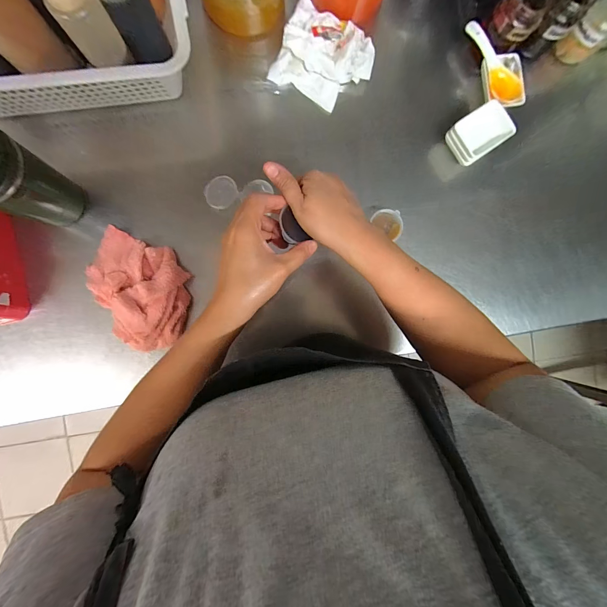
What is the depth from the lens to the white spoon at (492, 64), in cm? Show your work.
Opposite edges: (477, 22), (503, 105)
Actual size parallel to the image plane ~ 13.5 cm
Size in pixels = sqrt((503 - 477)**2 + (105 - 22)**2) = 87 px
Focal length ~ 290 px
Distance = focal length * actual size / size in pixels = 290 * 13.5 / 87 = 45.0 cm
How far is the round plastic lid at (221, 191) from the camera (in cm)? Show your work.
Opposite edges: (203, 192), (239, 192)
Actual size parallel to the image plane ~ 5.4 cm
Size in pixels = 239 - 203 = 36 px
Distance = focal length * actual size / size in pixels = 290 * 5.4 / 36 = 43.5 cm
